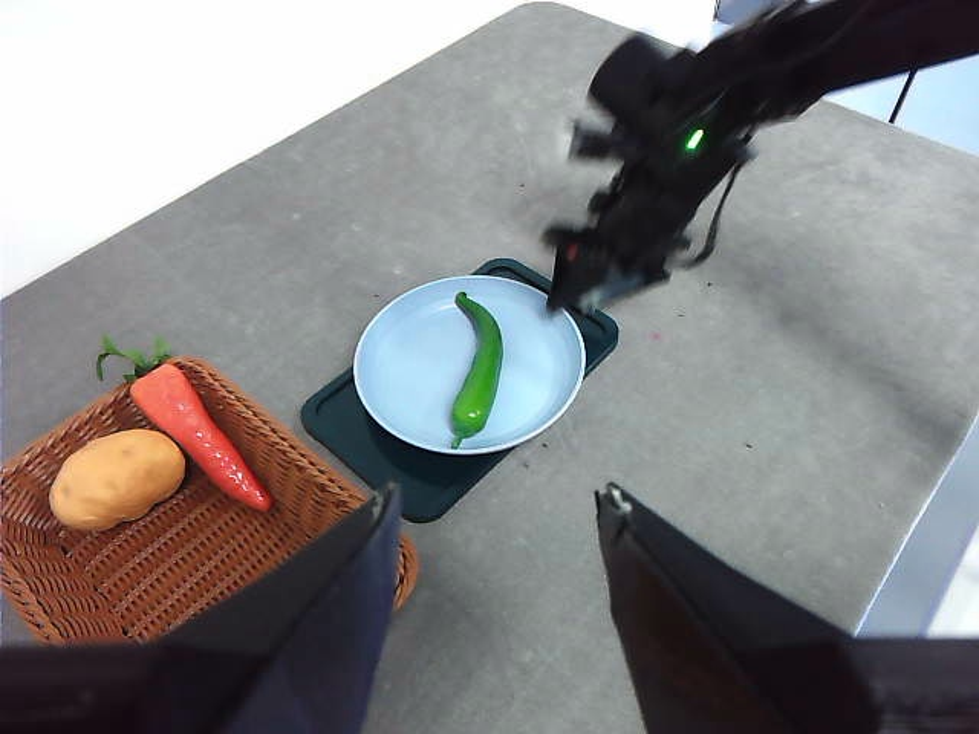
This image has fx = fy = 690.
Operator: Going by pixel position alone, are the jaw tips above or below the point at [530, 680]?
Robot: above
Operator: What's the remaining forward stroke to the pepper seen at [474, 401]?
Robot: 0.412 meters
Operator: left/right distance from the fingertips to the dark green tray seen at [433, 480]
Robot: 0.053 meters left
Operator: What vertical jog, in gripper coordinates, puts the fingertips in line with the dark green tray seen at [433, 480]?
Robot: 0.205 meters down
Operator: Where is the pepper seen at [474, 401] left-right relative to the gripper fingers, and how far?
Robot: 0.022 meters left
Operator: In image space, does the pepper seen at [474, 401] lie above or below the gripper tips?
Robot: above
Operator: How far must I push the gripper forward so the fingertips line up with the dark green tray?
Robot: 0.370 meters
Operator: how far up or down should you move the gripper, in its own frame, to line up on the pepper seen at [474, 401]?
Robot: 0.154 meters down
